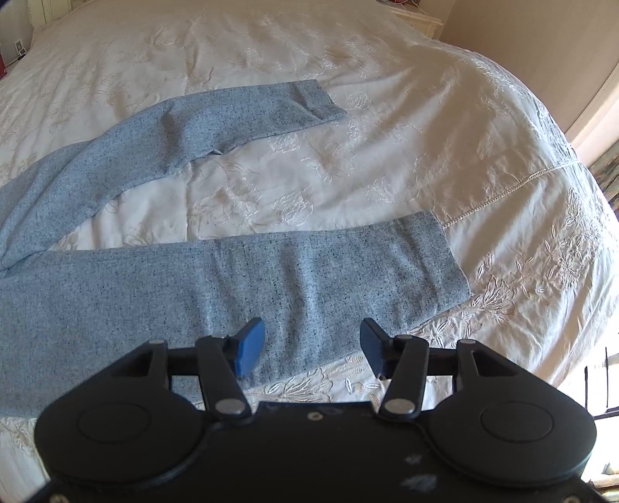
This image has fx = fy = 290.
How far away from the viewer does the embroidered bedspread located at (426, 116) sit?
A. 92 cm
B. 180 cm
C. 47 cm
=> C.
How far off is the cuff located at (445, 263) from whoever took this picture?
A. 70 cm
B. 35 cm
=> B.
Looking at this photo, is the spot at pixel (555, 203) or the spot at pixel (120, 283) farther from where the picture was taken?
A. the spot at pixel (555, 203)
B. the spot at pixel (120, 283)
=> A.
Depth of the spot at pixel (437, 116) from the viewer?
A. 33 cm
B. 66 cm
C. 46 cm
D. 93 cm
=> C.
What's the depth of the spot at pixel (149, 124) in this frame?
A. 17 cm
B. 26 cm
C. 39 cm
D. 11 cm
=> C.
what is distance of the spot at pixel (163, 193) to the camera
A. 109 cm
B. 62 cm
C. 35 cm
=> C.
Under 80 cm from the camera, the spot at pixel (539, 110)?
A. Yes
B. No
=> A.
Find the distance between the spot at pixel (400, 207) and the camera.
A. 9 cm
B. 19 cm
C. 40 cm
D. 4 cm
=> C.
